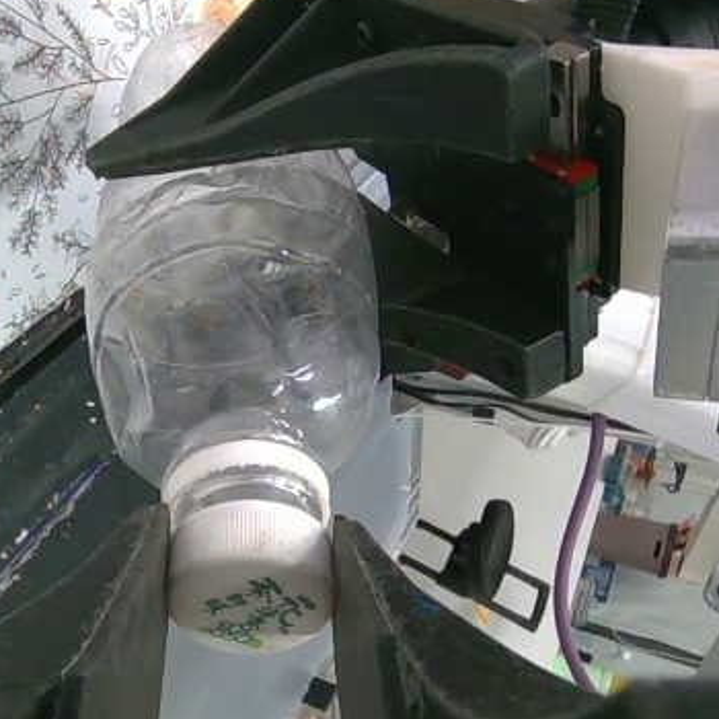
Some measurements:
Does a 0.09 meters opening suffice to grasp the bottle across its width?
Answer:
yes
Any idea how far the bottle located at x=231, y=276 is from the white cap located at x=249, y=561, in metres? Digits only.
Answer:
0.066
What's the z-distance of the bottle from the camera, in metres? Digits only.
Answer:
0.169
